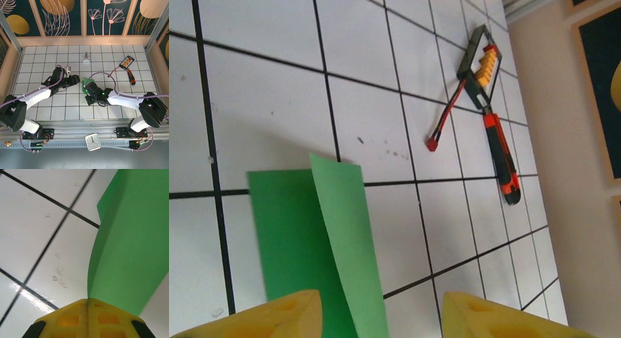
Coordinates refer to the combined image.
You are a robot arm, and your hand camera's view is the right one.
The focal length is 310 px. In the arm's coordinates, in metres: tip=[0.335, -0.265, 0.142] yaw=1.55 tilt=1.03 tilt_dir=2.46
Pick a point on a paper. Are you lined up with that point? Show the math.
Paper: pixel (298, 245)
Where the gripper would land, going straight down: (219, 293)
Gap right in the image ≈ 0.050 m
Gap up in the image ≈ 0.032 m
Image right, in the arm's axes = (cos(yaw), sin(yaw)) = (cos(1.55), sin(1.55)) = (0.021, 1.000)
Image up, in the arm's axes = (-sin(yaw), cos(yaw)) = (-1.000, 0.021)
Move = gap right × image right + gap up × image up = 0.050 × (0.021, 1.000) + 0.032 × (-1.000, 0.021) = (-0.031, 0.051) m
Target = tip + move = (0.335, -0.265) + (-0.031, 0.051) = (0.304, -0.214) m
Distance to move = √((-0.031)² + 0.051²) = 0.060 m
Lined up (within 0.02 m)? 0.060 ≥ 0.02, so no
